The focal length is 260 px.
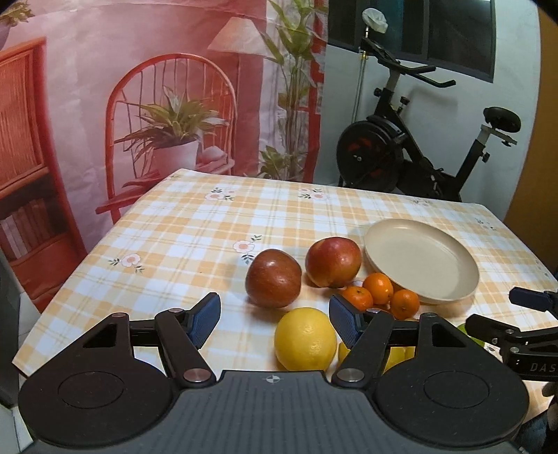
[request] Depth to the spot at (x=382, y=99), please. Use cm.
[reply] about 120.5 cm
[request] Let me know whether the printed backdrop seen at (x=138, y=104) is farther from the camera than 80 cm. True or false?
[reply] false
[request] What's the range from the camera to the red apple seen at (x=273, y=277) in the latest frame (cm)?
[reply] about 25.1 cm
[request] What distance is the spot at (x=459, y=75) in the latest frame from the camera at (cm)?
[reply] about 96.8 cm
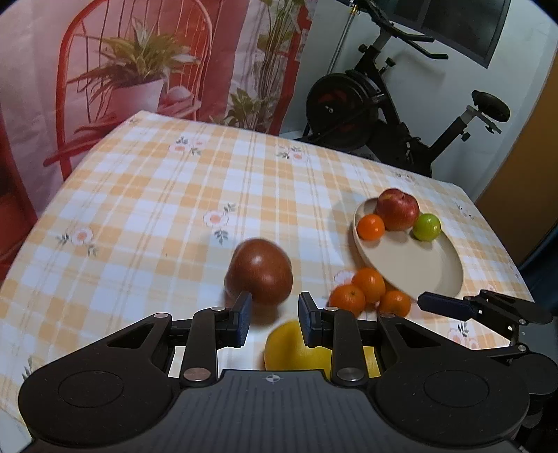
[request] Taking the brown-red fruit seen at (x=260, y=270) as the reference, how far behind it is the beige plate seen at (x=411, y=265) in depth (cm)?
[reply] about 12.2 cm
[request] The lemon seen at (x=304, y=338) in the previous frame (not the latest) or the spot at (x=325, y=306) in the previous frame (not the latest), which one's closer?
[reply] the lemon seen at (x=304, y=338) in the previous frame (not the latest)
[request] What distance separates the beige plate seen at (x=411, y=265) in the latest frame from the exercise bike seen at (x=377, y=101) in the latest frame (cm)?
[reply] about 112.9 cm
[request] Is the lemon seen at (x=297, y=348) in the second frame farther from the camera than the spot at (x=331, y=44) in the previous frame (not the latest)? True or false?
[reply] false
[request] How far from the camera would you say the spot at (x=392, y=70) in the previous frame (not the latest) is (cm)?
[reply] about 106.4 cm
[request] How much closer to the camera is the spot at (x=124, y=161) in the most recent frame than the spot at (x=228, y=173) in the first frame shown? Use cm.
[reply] 48.6 cm
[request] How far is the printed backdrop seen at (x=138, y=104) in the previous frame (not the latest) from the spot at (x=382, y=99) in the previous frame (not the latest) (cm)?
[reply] about 124.3 cm
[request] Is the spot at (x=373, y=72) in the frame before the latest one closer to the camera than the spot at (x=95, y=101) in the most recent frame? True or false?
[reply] false
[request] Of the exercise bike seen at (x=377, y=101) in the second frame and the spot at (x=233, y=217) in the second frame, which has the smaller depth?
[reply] the spot at (x=233, y=217) in the second frame
